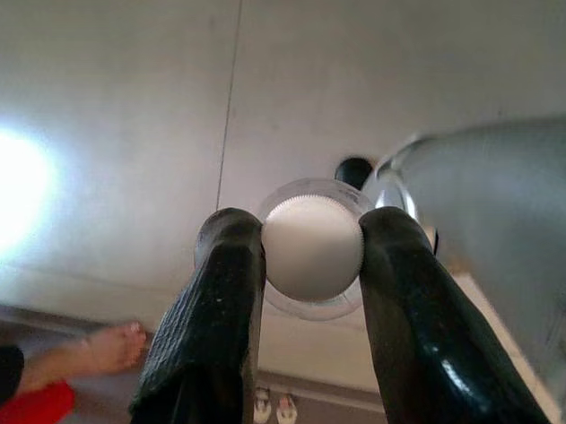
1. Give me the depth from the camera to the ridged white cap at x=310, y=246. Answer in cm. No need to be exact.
The camera is 9 centimetres from the ridged white cap at x=310, y=246.
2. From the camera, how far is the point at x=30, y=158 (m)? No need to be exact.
The point at x=30, y=158 sits about 0.71 metres away.
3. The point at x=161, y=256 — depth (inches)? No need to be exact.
Depth: 27 inches.
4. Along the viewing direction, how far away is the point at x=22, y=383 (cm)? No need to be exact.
Around 58 centimetres.
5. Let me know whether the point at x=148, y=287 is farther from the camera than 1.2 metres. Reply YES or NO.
NO
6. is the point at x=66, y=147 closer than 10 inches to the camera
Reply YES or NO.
NO
